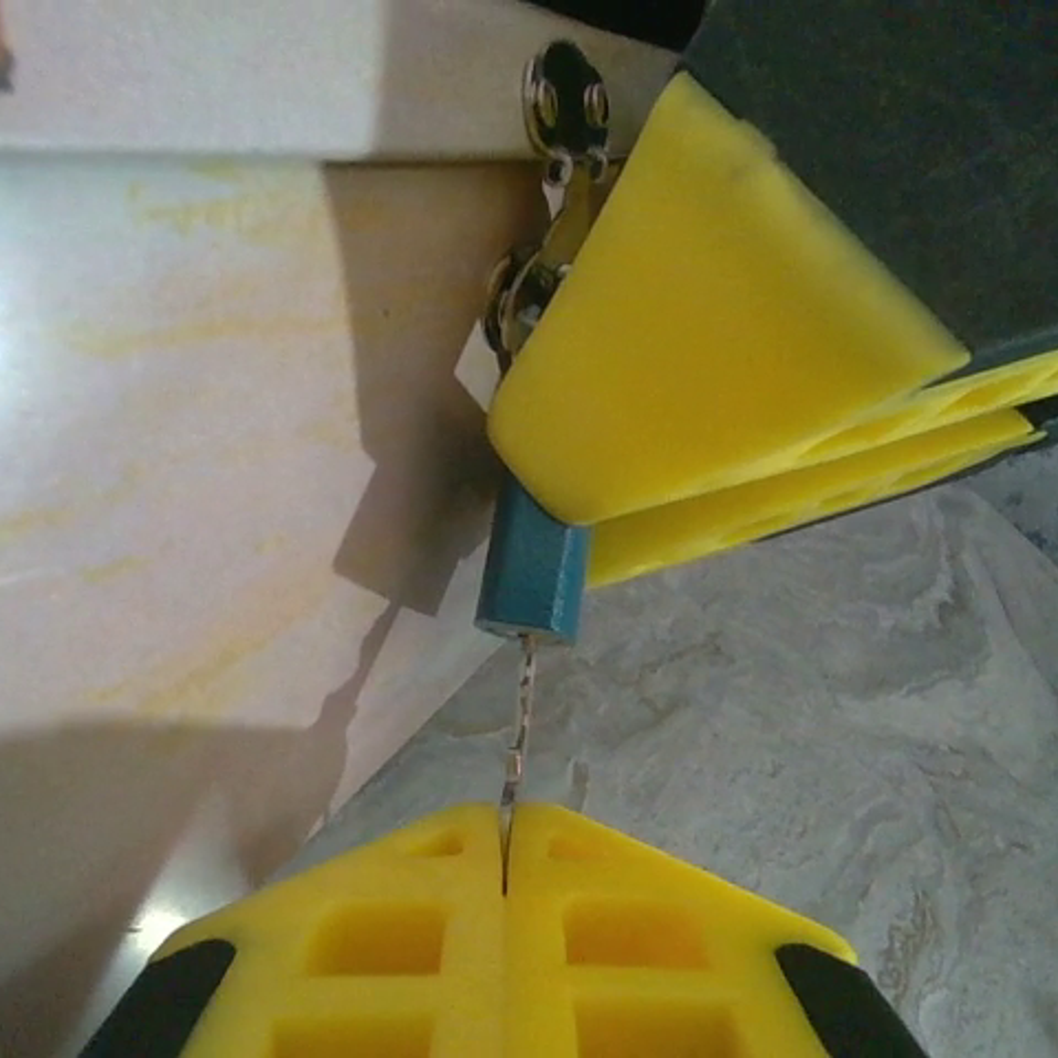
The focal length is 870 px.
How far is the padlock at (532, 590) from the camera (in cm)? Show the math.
Actual size ≈ 1.2 cm
Opposite edges: (524, 635), (546, 514)
Size in the image = √((546 − 524)² + (635 − 514)²) = 123 px
Distance = focal length × actual size / size in the image = 870 × 1.2 / 123 = 8.5 cm
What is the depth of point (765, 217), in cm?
6.9
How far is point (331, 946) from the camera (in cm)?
7.1
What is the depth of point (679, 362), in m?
0.074
